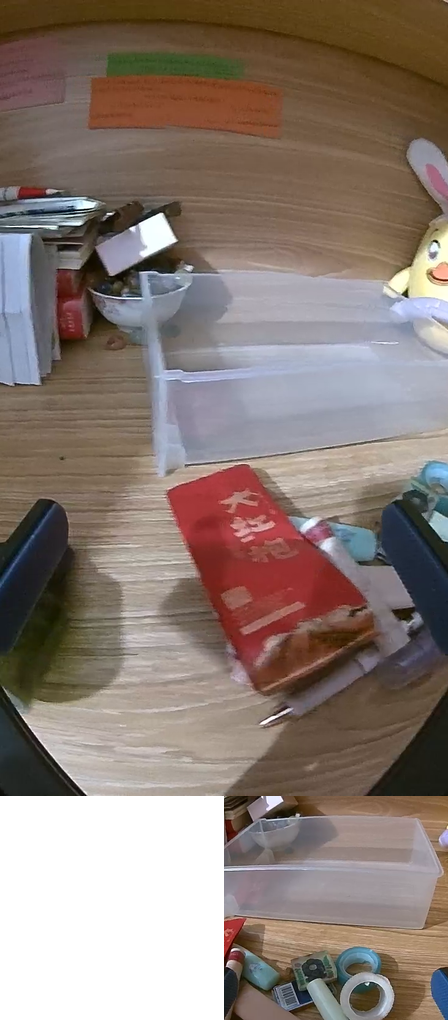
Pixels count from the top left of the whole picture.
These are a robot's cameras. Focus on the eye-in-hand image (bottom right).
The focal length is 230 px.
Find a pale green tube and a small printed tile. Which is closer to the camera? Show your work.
Pale green tube: at (341, 1015), depth ≈ 15.3 cm
Small printed tile: at (315, 969), depth ≈ 18.7 cm
Depths: 15.3 < 18.7
Closer to the camera: pale green tube
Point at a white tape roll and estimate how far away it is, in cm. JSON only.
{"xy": [367, 997], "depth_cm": 18.1}
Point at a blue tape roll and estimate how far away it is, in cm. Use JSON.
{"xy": [357, 958], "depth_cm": 20.5}
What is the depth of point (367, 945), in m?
0.227
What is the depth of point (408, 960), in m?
0.207
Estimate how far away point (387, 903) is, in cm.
22.2
